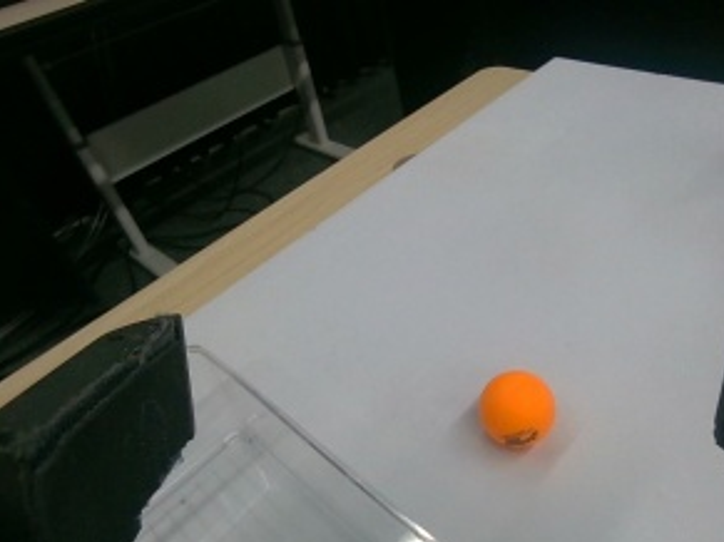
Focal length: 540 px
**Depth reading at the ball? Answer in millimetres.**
About 277 mm.

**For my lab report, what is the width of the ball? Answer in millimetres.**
About 41 mm.

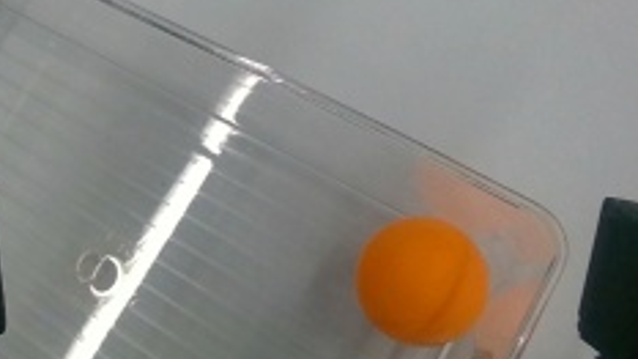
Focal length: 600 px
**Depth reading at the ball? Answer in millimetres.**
About 176 mm.

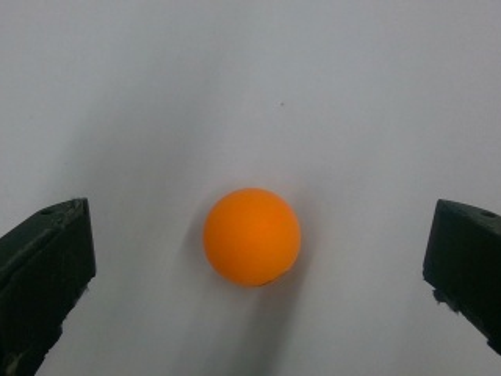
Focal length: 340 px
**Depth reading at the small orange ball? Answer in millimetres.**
About 135 mm.

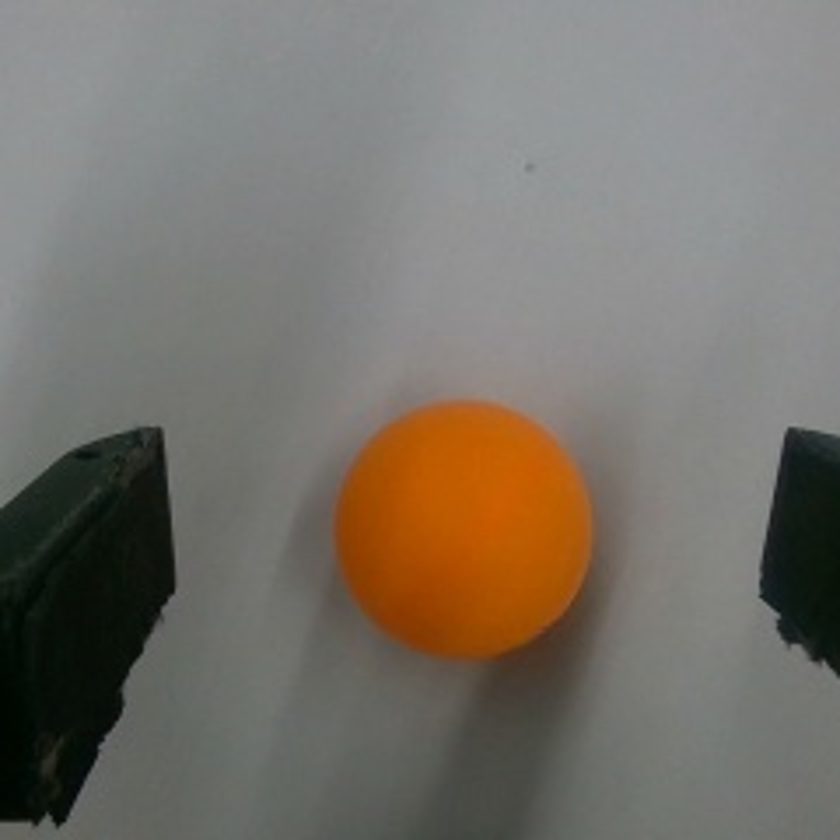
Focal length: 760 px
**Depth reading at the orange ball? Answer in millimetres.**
About 114 mm.

